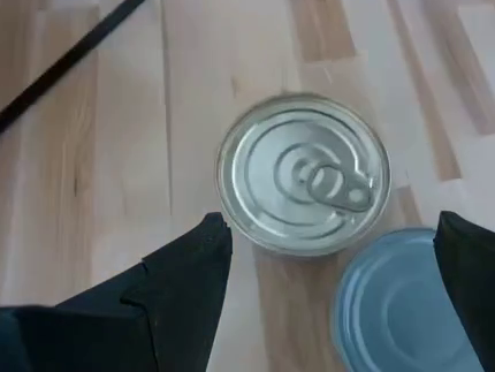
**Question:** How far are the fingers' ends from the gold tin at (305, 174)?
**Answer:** 0.076 meters

